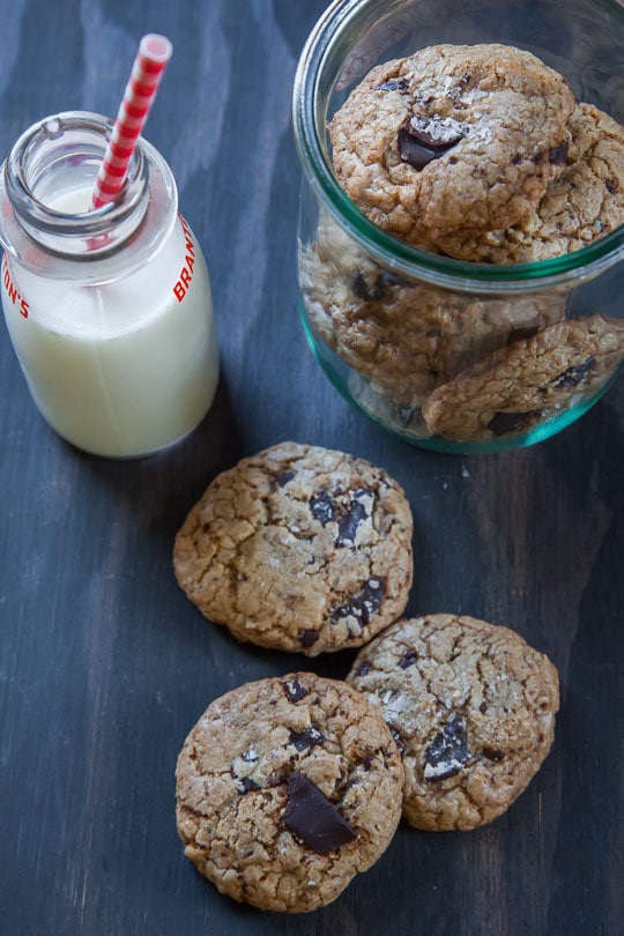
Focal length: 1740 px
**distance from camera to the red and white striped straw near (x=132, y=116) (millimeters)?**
504

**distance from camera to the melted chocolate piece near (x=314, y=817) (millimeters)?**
573

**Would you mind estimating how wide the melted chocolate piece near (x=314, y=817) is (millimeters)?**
16

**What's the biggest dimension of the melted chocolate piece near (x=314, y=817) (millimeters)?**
28

